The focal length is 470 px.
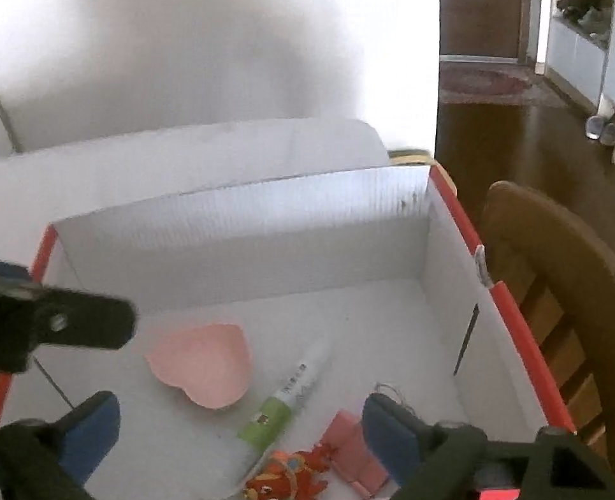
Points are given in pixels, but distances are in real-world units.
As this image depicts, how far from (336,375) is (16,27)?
1.220 metres

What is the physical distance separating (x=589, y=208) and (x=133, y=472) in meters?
1.719

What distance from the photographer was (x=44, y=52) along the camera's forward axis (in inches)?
40.71

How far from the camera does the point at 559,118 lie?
6.404 ft

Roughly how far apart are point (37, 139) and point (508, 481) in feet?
4.719

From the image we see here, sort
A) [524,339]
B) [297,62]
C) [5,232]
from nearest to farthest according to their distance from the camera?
[524,339] < [5,232] < [297,62]

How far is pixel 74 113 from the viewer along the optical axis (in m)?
1.164

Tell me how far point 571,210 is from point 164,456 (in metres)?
1.647

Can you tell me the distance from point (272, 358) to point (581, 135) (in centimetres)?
208.6

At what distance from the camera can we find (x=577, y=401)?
0.340 metres

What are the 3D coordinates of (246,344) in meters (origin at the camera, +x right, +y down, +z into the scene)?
(-0.040, 0.062, 0.307)

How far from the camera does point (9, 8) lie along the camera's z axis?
93.6 centimetres

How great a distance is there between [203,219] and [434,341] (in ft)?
0.572

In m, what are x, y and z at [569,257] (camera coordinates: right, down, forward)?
(0.217, 0.002, 0.350)

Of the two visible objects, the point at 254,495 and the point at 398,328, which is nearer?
the point at 254,495

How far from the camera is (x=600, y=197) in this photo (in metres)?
1.545

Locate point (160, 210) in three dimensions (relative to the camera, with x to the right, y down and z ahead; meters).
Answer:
(-0.094, -0.027, 0.295)

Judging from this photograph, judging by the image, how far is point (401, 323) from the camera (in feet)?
1.063

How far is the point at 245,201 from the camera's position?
0.301 metres

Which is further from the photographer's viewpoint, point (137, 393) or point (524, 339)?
point (137, 393)

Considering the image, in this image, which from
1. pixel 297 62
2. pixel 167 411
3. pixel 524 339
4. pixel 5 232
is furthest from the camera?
pixel 297 62

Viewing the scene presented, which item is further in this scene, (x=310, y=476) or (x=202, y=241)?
(x=202, y=241)

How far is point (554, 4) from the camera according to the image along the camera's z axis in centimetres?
207.0
